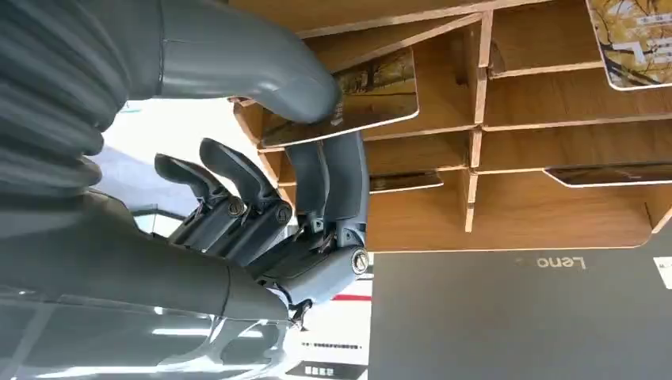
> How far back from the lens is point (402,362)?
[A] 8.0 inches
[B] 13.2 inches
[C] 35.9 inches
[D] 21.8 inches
[B]
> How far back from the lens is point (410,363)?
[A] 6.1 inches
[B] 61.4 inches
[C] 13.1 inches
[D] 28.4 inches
[C]
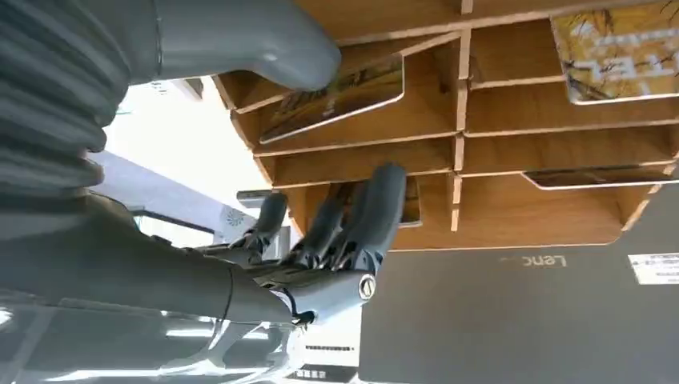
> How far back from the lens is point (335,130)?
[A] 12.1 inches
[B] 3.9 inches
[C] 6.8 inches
[C]
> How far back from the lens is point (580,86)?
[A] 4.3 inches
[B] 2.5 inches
[A]
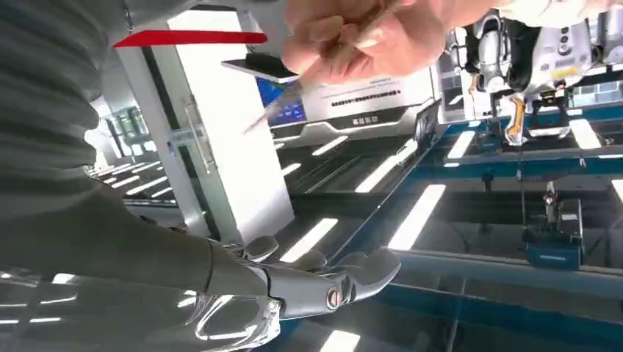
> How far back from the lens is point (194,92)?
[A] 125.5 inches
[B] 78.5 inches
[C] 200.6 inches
[A]
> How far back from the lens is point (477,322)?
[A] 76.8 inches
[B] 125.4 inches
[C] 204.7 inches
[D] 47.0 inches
[A]
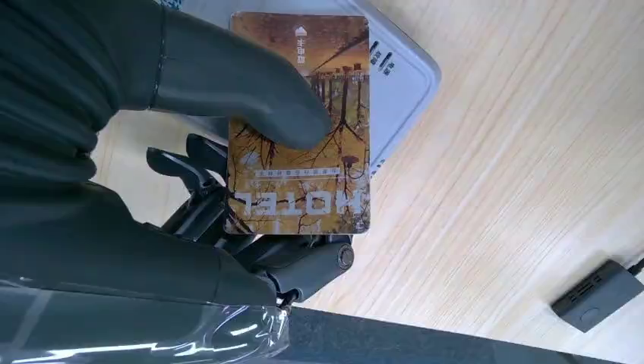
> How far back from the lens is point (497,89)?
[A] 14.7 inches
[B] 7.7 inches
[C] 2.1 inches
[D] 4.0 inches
[B]
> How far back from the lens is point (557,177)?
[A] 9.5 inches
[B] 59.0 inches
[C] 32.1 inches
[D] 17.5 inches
[A]
